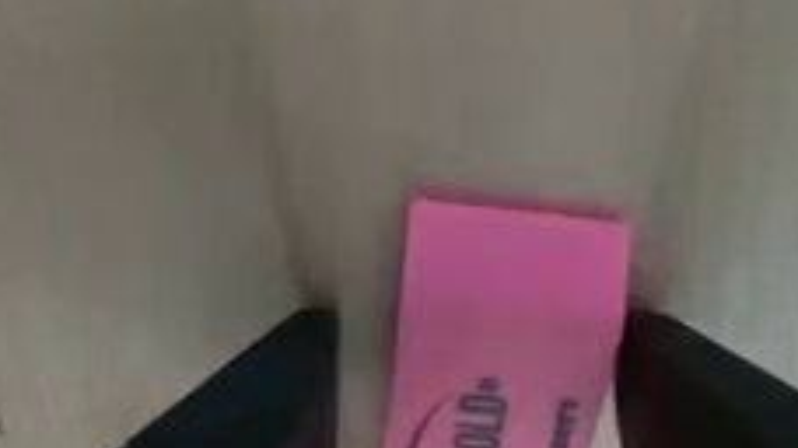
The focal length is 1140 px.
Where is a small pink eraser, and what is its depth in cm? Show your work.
Pixel: (516, 274)
Opposite edges: (390, 411), (589, 433)
Apparent size = √((589 − 390)² + (433 − 411)²) = 200 px
Real size ≈ 1.8 cm
Distance from the camera = focal length × real size ÷ apparent size = 1140 × 1.8 ÷ 200 = 10.3 cm
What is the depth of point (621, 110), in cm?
9.5
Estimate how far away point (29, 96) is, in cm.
9.7
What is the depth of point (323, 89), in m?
0.095
